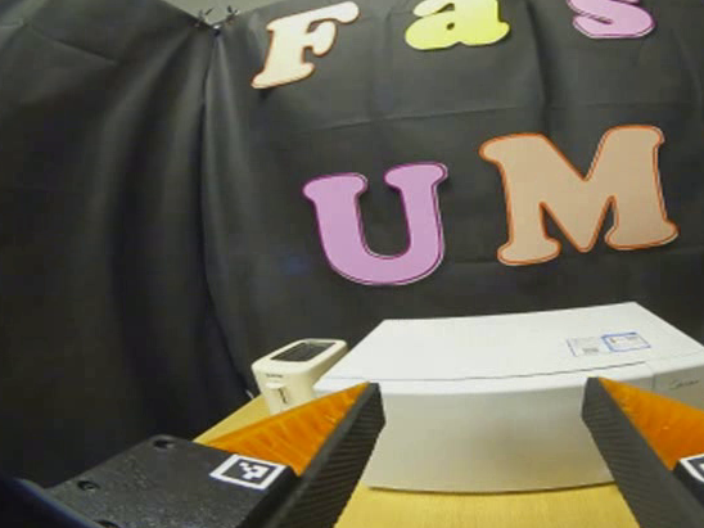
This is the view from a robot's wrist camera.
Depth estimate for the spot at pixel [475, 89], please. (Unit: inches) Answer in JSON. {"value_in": 28.5}
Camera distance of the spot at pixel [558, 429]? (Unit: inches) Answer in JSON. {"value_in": 13.5}
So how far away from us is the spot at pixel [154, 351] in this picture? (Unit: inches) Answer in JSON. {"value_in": 33.3}
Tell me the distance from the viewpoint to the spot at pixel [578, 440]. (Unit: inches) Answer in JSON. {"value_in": 13.3}
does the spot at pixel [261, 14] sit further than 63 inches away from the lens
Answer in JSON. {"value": false}
